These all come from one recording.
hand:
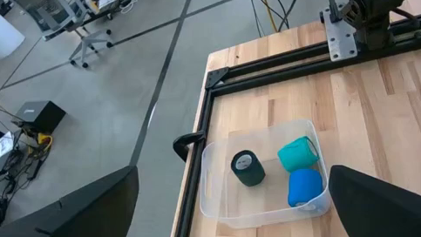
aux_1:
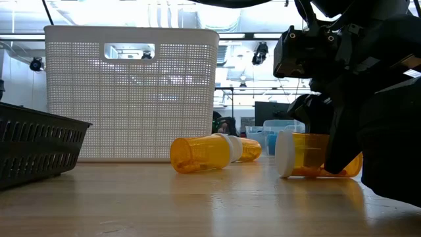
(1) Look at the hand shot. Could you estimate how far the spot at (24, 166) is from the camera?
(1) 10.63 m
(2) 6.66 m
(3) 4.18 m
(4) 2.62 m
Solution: 4
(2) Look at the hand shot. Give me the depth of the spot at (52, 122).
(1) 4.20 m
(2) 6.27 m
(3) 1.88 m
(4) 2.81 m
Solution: 4
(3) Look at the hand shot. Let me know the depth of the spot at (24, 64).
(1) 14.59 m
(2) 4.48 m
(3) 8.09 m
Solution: 2
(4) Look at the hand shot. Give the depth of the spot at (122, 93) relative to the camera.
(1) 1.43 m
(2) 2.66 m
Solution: 2
